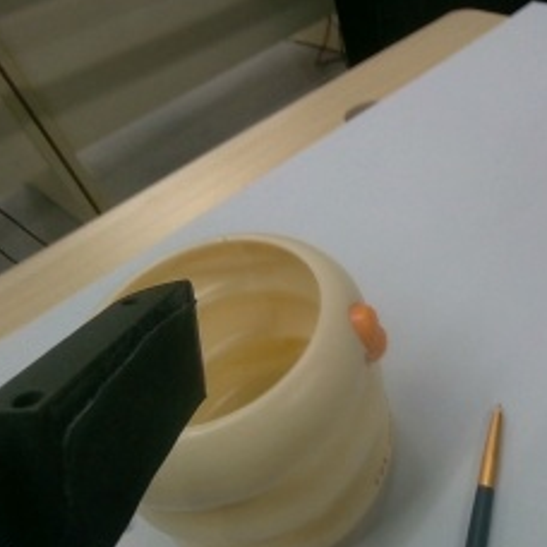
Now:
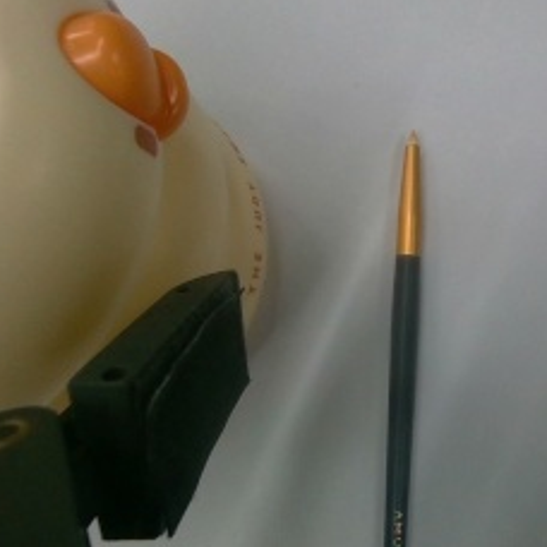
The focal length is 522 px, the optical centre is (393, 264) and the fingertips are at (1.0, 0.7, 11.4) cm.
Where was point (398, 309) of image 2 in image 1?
[473, 525]
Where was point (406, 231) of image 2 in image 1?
[486, 468]
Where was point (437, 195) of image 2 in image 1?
[511, 447]
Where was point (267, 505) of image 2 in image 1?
out of view
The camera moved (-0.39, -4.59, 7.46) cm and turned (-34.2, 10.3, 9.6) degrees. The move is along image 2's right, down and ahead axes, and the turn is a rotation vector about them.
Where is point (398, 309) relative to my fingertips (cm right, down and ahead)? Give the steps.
In image 1: (473, 525)
Lens distortion: small
With the camera's turn undone = (473, 525) rotated by (34.2, -10.3, -9.6) degrees = (386, 186)
Shift in y = 186 - 309 = -123 px
Pixels from centre = 186 - 264 = -78 px
Depth = (focal length * move down - pixels from centre * move ahead) / shift = (522 * (-4.59) - (-78) * 7.46) / (-123) = (-2395.98 - (-581.88)) / (-123) = -1814.1 / (-123) = 14.7 cm
Right of the camera = (x - centre x) * depth / focal length = (398 - 393) * 14.7 / 522 = 0.1 cm
Down from the camera = (y - centre y) * depth / focal length = (309 - 264) * 14.7 / 522 = 1.3 cm
Offset = (right, down, depth) - fingertips = (0.1, 1.3, 14.7) - (1.0, 0.7, 11.4) = (-0.9, 0.6, 3.3) cm
Is that point where the fingertips would close? no
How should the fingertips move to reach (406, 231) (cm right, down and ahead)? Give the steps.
In image 1: (486, 468)
Lens distortion: small
With the camera's turn undone = (486, 468) rotated by (34.2, -10.3, -9.6) degrees = (392, 135)
Shift in y = 135 - 231 = -96 px
Pixels from centre = 135 - 264 = -129 px
Depth = (focal length * move down - pixels from centre * move ahead) / shift = (522 * (-4.59) - (-129) * 7.46) / (-96) = (-2395.98 - (-962.34)) / (-96) = -1433.64 / (-96) = 14.9 cm
Right of the camera = (x - centre x) * depth / focal length = (406 - 393) * 14.9 / 522 = 0.4 cm
Down from the camera = (y - centre y) * depth / focal length = (231 - 264) * 14.9 / 522 = -0.9 cm
Offset = (right, down, depth) - fingertips = (0.4, -0.9, 14.9) - (1.0, 0.7, 11.4) = (-0.6, -1.6, 3.5) cm
Is that point where the fingertips would close? no
